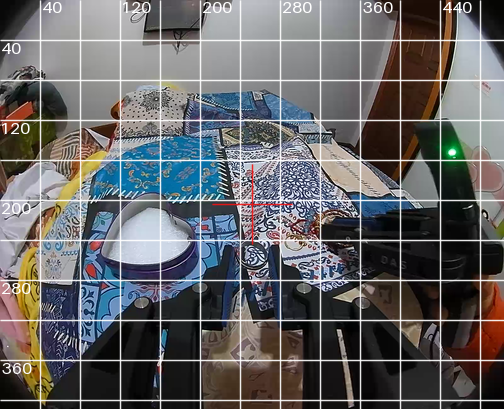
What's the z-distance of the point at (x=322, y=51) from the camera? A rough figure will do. 123 cm
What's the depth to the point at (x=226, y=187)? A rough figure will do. 29 cm
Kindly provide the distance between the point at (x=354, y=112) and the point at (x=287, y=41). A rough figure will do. 115 cm
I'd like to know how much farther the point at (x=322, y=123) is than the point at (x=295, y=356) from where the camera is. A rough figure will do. 172 cm
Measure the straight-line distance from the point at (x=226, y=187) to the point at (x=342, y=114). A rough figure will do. 204 cm
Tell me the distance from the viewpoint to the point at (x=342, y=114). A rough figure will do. 179 cm
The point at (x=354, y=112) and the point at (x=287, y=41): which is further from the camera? The point at (x=354, y=112)
